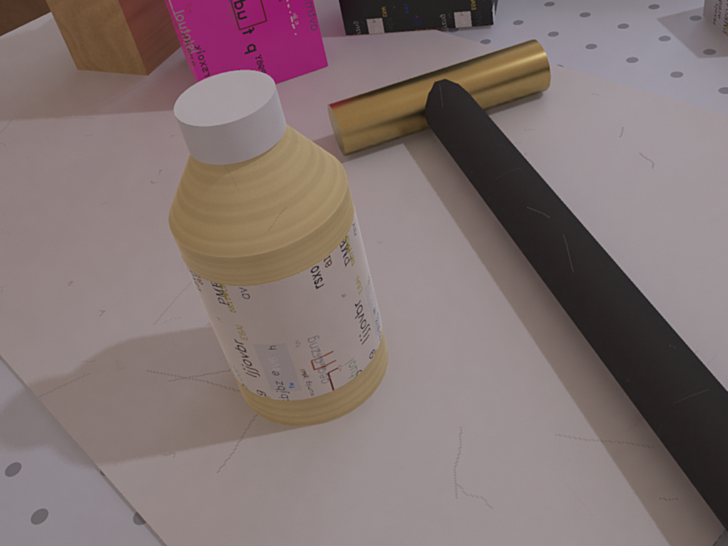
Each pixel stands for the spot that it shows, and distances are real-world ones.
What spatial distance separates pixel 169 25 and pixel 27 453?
32.0 cm

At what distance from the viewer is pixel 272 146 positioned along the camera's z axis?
0.235m

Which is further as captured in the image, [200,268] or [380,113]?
[380,113]

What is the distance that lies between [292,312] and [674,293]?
14.8cm

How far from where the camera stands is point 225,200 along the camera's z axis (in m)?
0.235

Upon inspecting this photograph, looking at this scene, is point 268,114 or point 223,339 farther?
point 223,339

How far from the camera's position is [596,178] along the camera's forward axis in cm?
36.4

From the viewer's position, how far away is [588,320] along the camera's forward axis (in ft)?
0.915

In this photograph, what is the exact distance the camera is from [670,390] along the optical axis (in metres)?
0.246

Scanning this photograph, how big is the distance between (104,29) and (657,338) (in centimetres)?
39.7

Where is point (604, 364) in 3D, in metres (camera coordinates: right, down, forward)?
(0.082, 0.031, 0.277)

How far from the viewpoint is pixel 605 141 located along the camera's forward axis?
1.257 ft

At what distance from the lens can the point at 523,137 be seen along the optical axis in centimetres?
39.7

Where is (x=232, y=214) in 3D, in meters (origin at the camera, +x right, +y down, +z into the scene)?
(-0.038, -0.017, 0.236)

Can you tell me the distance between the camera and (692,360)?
25.3 centimetres

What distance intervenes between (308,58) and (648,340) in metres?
0.291
